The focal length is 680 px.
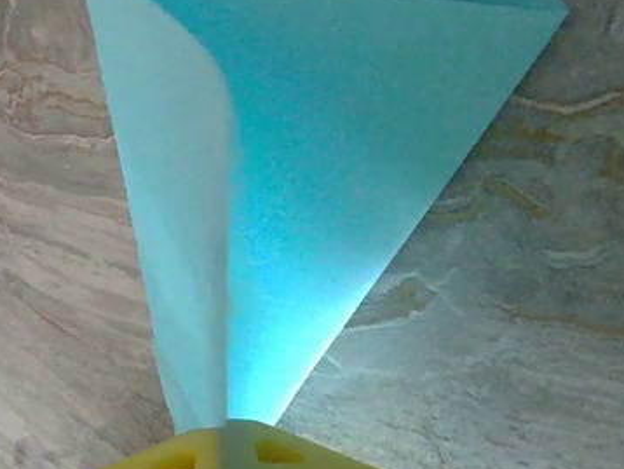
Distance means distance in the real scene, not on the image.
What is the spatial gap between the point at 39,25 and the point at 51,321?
0.116 meters

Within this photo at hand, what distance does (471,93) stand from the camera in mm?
88

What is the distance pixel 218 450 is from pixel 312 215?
1.65 inches

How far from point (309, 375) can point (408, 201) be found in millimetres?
60

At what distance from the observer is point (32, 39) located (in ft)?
0.450

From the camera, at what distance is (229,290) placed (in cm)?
12.7

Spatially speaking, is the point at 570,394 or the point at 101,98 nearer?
the point at 570,394

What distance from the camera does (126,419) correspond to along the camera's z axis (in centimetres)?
22.7

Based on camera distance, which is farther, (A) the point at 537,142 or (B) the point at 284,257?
(B) the point at 284,257

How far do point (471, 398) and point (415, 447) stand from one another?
0.91 inches

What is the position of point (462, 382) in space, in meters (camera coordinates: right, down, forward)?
(0.025, 0.025, 0.122)

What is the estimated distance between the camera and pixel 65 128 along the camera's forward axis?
0.149 m

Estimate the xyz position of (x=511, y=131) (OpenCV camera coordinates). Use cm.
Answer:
(2.5, -1.3, 9.0)

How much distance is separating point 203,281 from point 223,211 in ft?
0.064

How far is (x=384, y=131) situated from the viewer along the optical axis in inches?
3.80

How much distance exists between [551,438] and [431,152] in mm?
54

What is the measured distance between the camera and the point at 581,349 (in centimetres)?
10.4

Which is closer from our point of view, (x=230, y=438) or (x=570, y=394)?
(x=230, y=438)

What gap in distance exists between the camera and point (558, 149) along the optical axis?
0.088 m

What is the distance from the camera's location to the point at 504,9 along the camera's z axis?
3.17 inches

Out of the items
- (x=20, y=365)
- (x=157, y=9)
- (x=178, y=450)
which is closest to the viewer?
(x=178, y=450)

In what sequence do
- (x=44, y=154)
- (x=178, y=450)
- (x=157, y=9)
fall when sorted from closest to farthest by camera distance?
(x=178, y=450) < (x=157, y=9) < (x=44, y=154)

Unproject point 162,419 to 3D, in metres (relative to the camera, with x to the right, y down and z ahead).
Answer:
(-0.046, 0.057, 0.207)
